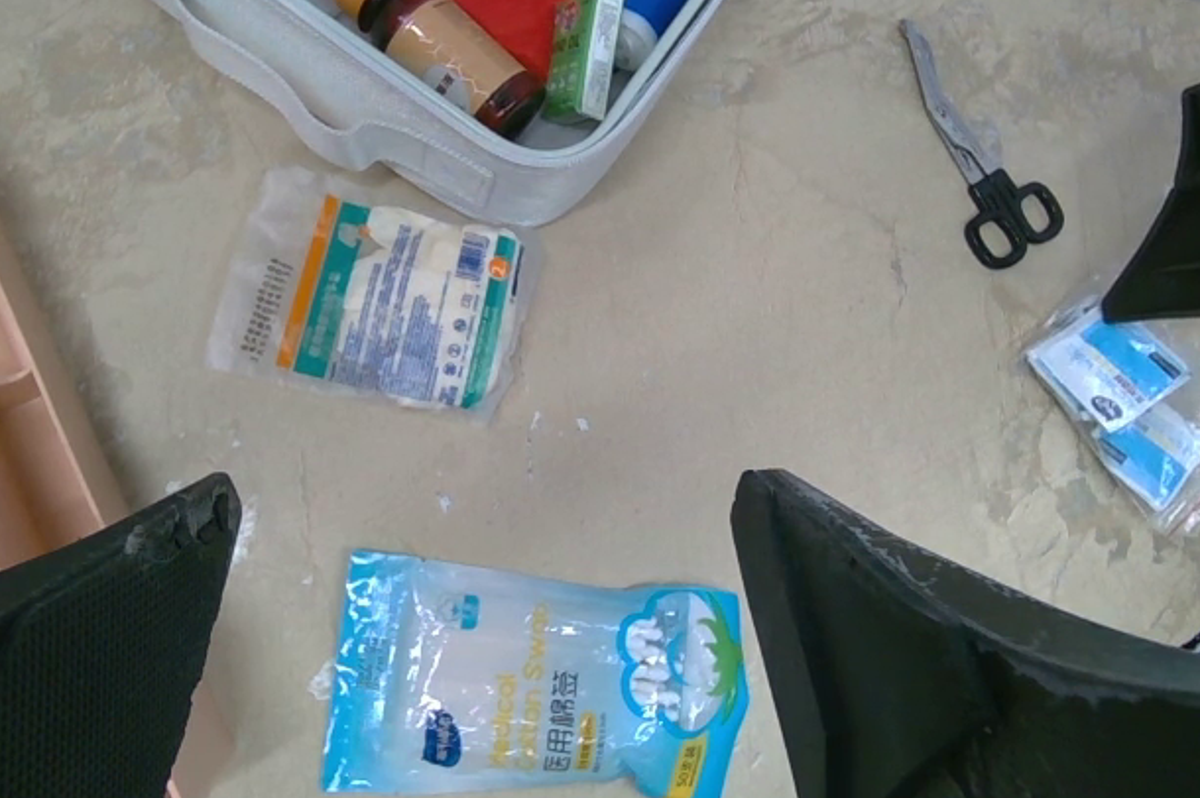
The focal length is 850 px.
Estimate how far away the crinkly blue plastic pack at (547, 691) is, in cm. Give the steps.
Actual span ≈ 17.3 cm
Endpoints: (336, 669), (743, 713)
Apparent span = sqrt((743 - 336)^2 + (713 - 669)^2) = 409 px
Depth = focal length * actual span / apparent span = 850 * 17.3 / 409 = 36.0 cm
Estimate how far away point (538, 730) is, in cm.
34.0
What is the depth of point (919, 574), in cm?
10.0
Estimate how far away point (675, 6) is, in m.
0.393
